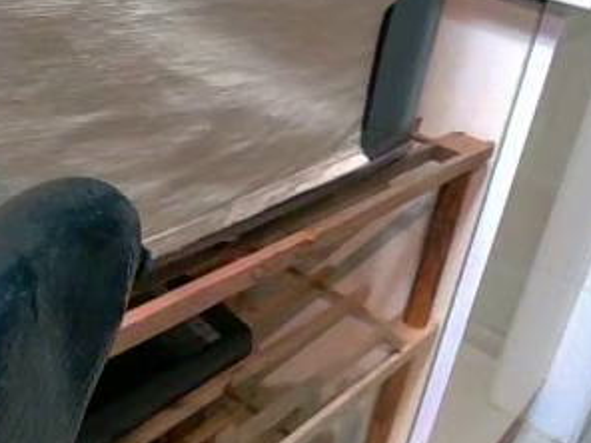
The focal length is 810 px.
Between the spot at pixel x=22, y=12 and the spot at pixel x=548, y=380, how much farther out is the latter (inches)?

about 37.6 inches

I'm trying to tell which is farther from the camera, the spot at pixel x=8, y=98 or the spot at pixel x=548, y=240.

the spot at pixel x=548, y=240

the depth at the spot at pixel x=422, y=156 (inches)?

about 24.5 inches

Estimate the camera's range to the spot at pixel x=172, y=60. (Unit: inches)

about 12.7 inches

What's the distance to the spot at pixel x=136, y=52 from the camera position (inches)?

about 12.0 inches

Please give distance of the spot at pixel x=422, y=156 from the spot at pixel x=22, y=12. (Unit: inches)

about 16.1 inches

